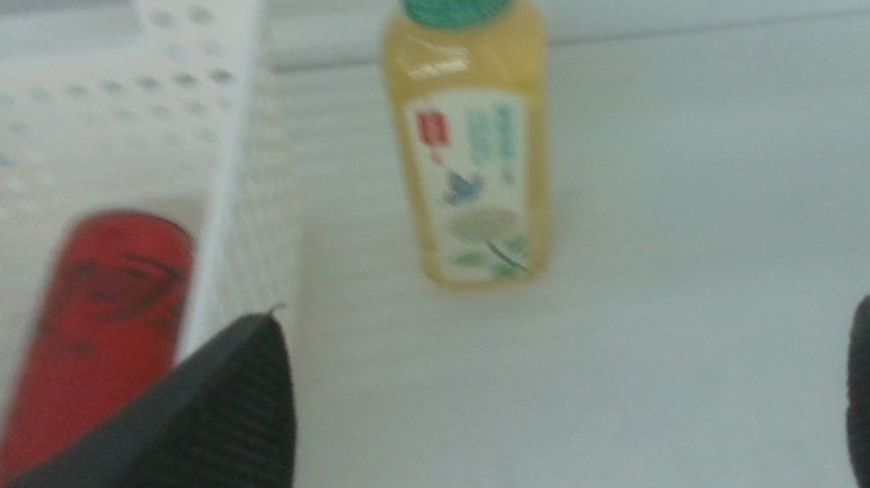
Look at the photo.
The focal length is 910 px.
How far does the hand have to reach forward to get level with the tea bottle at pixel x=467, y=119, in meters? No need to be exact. ~0.20 meters.
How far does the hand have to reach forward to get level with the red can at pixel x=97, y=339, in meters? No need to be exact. ~0.19 meters.
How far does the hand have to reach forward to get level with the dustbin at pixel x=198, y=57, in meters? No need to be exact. ~0.26 meters.
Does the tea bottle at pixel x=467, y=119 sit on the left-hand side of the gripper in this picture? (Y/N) Y.
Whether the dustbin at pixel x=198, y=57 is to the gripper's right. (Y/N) N.
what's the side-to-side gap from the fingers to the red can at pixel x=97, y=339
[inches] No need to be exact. 7 inches left.
